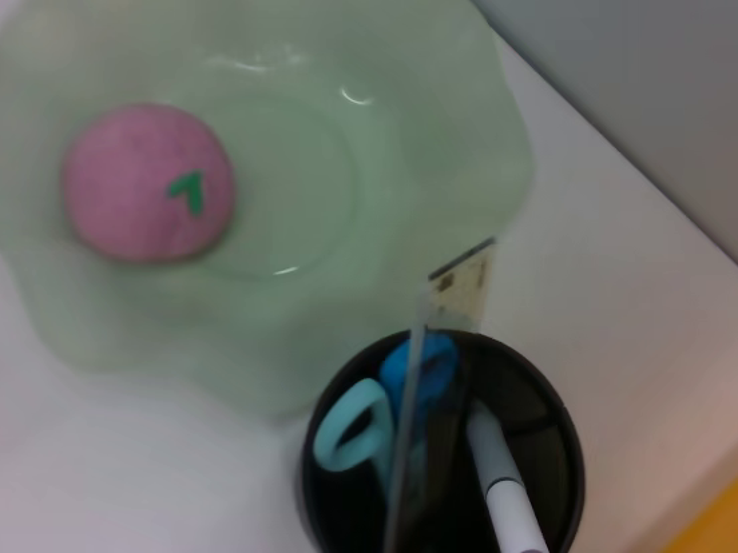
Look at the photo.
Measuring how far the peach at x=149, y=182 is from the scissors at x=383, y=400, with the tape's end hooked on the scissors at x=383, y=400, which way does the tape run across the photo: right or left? left
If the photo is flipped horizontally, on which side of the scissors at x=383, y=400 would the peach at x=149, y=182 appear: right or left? right
